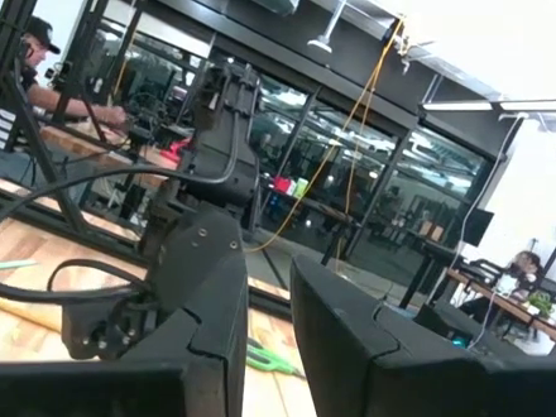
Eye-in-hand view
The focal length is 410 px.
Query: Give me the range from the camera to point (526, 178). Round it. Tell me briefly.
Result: Somewhere near 4.6 m.
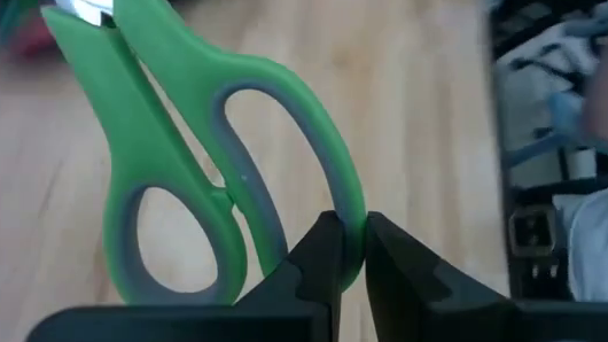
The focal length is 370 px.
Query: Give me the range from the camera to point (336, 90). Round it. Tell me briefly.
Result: Somewhere near 0.3 m.
